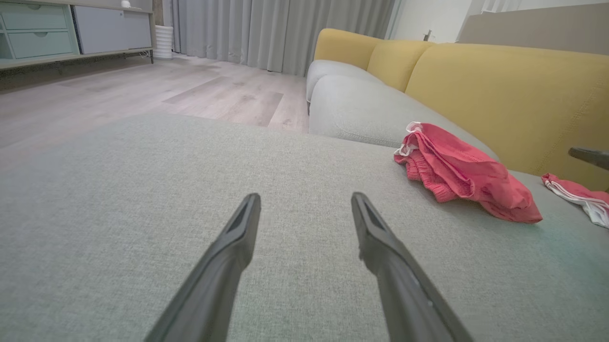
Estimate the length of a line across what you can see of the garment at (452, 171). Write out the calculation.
Real span ≈ 19.9 cm
Endpoints: (402, 143), (538, 221)
Span in pixels = √((538 − 402)² + (221 − 143)²) = 157 px
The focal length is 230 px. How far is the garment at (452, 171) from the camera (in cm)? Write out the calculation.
Depth = focal length × real span ÷ span in pixels = 230 × 19.9 ÷ 157 = 29.2 cm
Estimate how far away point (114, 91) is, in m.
1.56
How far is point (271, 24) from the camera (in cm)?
321.4
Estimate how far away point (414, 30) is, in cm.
234.4
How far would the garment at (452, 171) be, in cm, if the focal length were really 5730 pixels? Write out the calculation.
Depth = focal length × real span ÷ span in pixels = 5730 × 19.9 ÷ 157 = 726.3 cm
